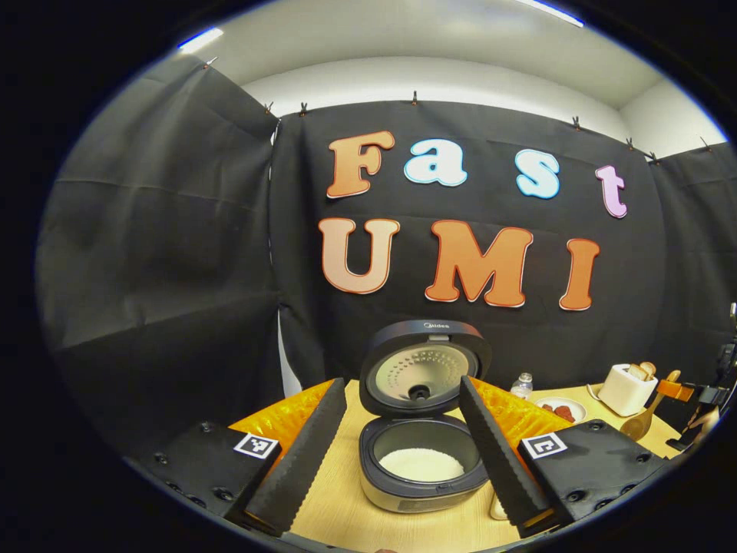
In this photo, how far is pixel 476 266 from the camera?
31.10 inches

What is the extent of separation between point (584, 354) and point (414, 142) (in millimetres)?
1219

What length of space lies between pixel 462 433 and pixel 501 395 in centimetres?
38.4

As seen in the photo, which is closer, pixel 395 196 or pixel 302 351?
pixel 395 196

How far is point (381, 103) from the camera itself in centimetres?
85.2

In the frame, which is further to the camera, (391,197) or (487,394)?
(391,197)

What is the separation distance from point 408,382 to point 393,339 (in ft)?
0.437

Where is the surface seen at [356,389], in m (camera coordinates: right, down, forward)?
(-0.055, 0.474, 0.829)

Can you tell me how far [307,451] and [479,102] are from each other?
1.276 metres

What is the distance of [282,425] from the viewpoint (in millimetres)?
90

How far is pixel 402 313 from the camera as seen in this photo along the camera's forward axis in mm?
889

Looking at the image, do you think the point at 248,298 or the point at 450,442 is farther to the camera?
the point at 248,298

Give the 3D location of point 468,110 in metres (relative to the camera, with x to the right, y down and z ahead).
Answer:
(0.395, -0.813, 0.752)

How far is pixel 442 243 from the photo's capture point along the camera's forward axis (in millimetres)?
817

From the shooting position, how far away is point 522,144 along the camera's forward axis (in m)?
0.704

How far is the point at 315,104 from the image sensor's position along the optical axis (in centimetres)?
94.6

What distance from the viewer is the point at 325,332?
1072 mm

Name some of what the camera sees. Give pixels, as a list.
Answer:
- wooden spoon [642,424]
- rice cooker [420,491]
